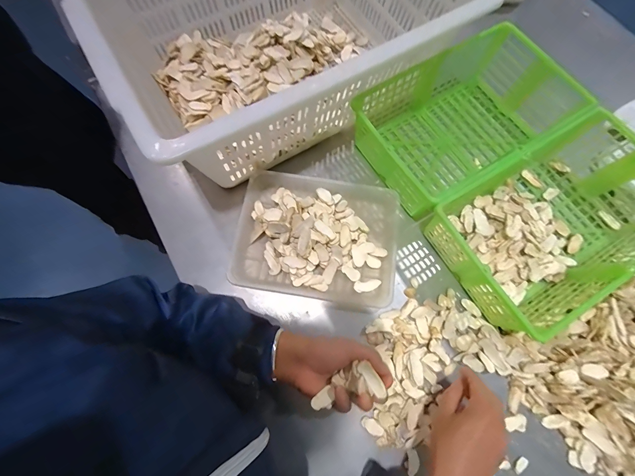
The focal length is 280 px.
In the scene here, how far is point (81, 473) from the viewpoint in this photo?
0.152 meters

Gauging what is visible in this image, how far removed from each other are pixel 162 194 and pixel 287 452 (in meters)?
0.467

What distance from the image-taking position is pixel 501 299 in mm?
369

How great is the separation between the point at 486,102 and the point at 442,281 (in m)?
0.393

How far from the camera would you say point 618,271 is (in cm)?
37.2

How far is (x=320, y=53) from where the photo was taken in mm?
543

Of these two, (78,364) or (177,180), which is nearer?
(78,364)

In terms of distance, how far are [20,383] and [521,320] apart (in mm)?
477

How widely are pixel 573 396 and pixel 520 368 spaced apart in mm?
67

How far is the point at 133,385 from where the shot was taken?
0.204 m

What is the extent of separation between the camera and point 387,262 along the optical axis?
45.2cm

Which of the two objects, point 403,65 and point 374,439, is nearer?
point 374,439

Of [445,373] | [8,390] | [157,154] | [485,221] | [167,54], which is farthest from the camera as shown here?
[167,54]

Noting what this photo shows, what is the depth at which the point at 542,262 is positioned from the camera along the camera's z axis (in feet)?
1.492

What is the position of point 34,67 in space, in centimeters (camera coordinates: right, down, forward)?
(-67.2, -40.5, 65.5)

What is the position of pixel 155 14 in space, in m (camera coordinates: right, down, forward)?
(-0.288, -0.397, 0.491)

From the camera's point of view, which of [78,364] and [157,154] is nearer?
[78,364]

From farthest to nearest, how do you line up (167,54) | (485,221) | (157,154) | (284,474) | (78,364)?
(167,54)
(485,221)
(284,474)
(157,154)
(78,364)

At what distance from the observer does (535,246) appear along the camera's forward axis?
44.4cm

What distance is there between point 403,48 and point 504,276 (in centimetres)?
37.0

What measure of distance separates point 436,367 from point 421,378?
0.132ft

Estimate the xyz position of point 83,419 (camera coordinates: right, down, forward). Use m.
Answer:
(-0.143, 0.110, 0.168)

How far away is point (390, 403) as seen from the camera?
39.6cm
